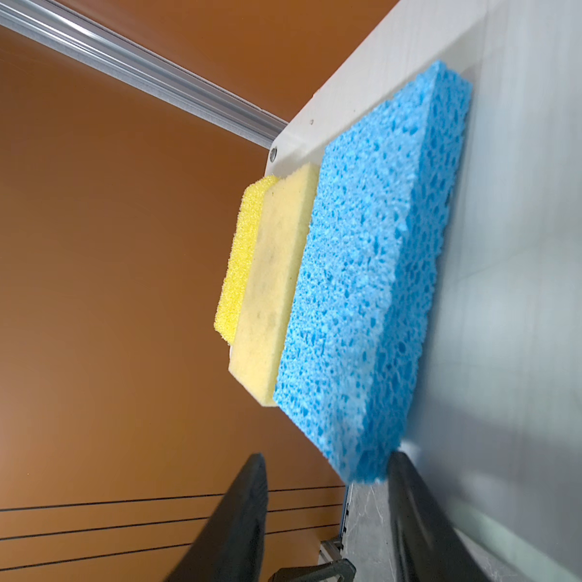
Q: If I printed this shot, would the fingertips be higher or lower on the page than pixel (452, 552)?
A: higher
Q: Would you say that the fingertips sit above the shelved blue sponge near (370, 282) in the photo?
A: no
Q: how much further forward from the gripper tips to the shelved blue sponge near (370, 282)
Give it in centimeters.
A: 3.6 cm
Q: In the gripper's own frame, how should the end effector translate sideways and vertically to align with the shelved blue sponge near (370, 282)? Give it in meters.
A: 0.016 m right; 0.038 m up
